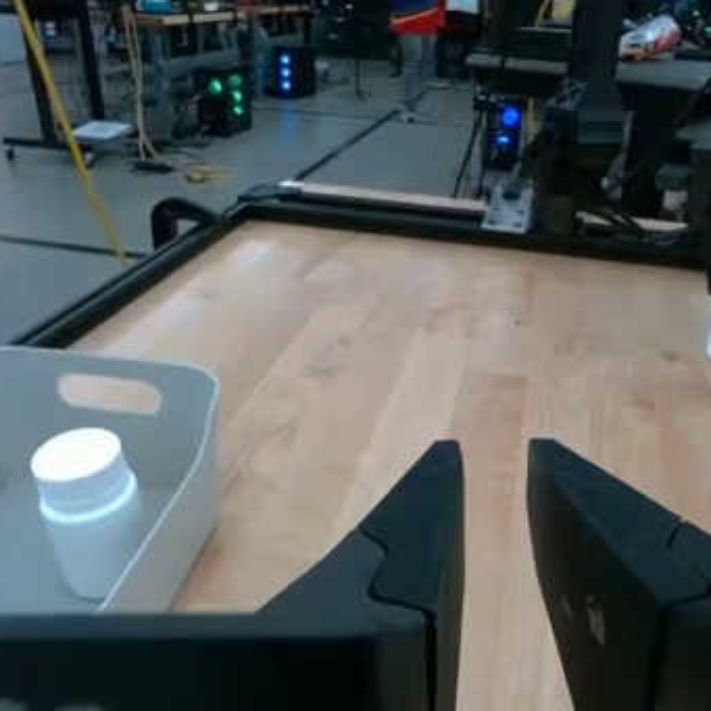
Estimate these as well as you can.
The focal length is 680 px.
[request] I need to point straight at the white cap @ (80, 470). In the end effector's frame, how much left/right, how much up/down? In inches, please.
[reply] The gripper should go 6.2in left and 3.6in down.
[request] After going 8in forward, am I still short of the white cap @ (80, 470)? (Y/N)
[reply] N
